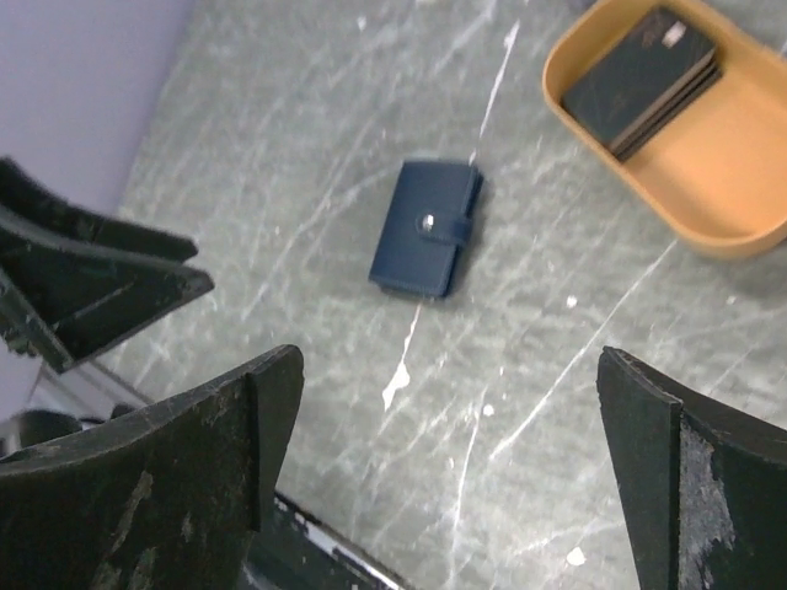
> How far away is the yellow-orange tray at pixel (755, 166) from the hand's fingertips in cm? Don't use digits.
Twenty-six centimetres.
